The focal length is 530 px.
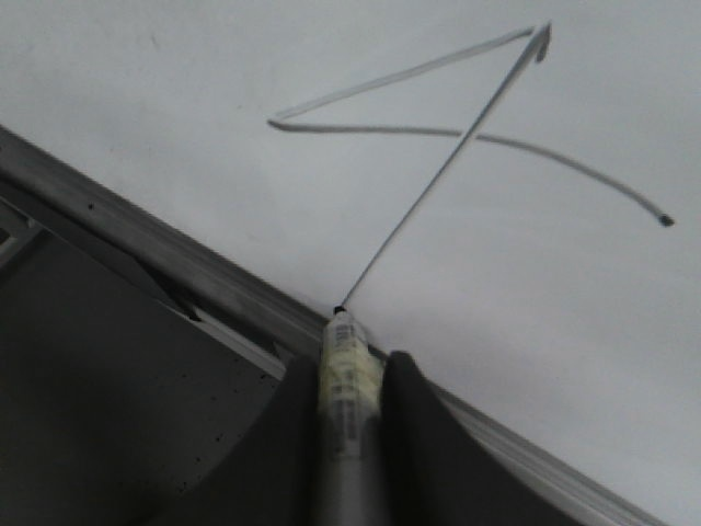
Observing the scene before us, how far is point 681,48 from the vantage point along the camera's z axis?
5.84 inches

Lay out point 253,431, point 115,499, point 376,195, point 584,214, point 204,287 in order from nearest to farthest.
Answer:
point 253,431 < point 584,214 < point 376,195 < point 204,287 < point 115,499

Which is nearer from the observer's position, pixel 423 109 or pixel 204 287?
pixel 423 109

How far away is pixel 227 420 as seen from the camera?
102.4 centimetres

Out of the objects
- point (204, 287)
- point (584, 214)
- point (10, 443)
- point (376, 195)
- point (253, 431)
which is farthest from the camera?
point (10, 443)

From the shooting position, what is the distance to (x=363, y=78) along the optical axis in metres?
0.18

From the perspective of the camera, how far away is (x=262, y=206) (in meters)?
0.21

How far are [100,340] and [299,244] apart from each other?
3.494 feet

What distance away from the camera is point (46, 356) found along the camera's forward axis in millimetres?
1117

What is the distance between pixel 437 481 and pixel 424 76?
0.14m

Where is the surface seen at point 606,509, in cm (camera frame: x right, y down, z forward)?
(8.4, 8.6, 18.0)

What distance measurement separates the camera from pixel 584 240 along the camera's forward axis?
168mm

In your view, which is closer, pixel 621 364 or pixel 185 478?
pixel 621 364

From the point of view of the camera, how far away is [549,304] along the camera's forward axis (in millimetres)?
176

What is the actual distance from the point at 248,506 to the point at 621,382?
0.15m

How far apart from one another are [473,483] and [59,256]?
1343mm

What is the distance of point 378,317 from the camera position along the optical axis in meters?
0.20

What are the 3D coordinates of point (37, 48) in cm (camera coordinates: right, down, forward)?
(-13.9, -8.9, 23.7)

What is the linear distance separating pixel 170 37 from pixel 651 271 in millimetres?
189

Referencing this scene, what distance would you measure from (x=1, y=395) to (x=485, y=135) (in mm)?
1229

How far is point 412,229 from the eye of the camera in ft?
0.62

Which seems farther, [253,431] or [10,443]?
[10,443]

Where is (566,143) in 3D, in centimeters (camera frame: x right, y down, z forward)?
(6.5, -3.3, 16.4)
